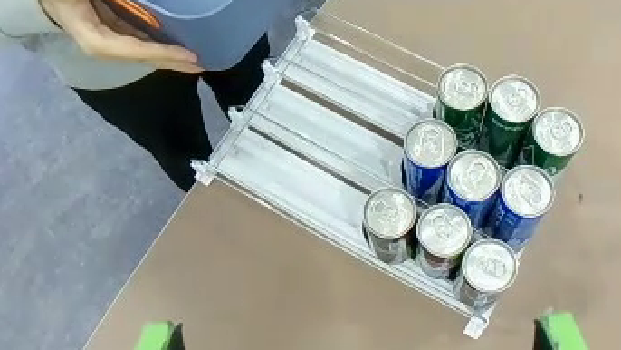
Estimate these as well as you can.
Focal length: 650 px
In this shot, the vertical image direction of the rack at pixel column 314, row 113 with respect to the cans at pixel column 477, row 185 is up.
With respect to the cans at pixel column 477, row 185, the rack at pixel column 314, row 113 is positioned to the left in the frame.
